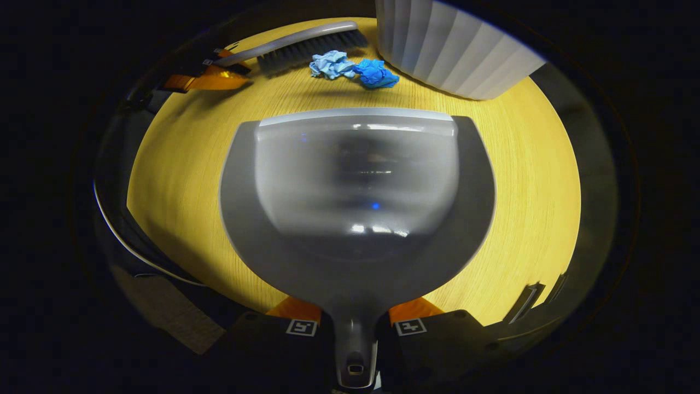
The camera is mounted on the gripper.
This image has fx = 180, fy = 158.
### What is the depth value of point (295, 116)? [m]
I'd say 0.151 m.

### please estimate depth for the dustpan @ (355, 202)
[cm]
Close to 16.0 cm.

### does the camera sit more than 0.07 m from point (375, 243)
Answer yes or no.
yes

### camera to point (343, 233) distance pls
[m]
That's 0.157 m.

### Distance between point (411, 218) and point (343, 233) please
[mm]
That's roughly 65 mm.

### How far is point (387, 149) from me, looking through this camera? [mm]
About 156 mm.

